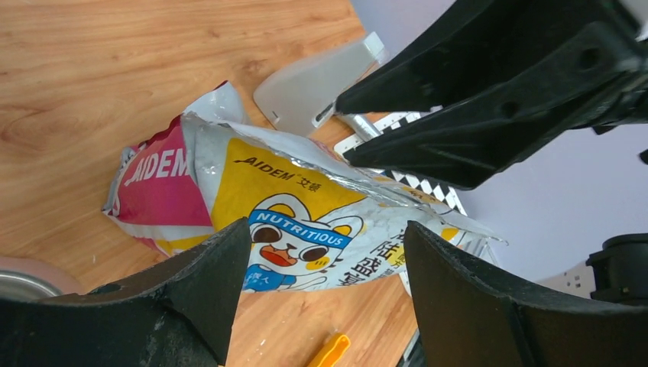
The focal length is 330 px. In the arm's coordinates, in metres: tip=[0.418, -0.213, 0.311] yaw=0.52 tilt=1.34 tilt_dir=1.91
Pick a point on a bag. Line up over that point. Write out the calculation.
Bag: at (306, 206)
Where the gripper would land: (162, 280)
Offset right in the image ≈ 0.036 m
Offset up in the image ≈ 0.036 m
Image right, in the arm's axes = (cos(yaw), sin(yaw)) = (cos(0.52), sin(0.52)) = (0.868, 0.497)
Image up, in the arm's axes = (-sin(yaw), cos(yaw)) = (-0.497, 0.868)
Move = offset right * image right + offset up * image up = 0.036 * (0.868, 0.497) + 0.036 * (-0.497, 0.868) = (0.013, 0.049) m
Target = tip + move = (0.418, -0.213) + (0.013, 0.049) = (0.431, -0.164) m
Length of the move = sqrt(0.013^2 + 0.049^2) = 0.051 m
Lined up already (within 0.02 m)? 0.051 >= 0.02, so no
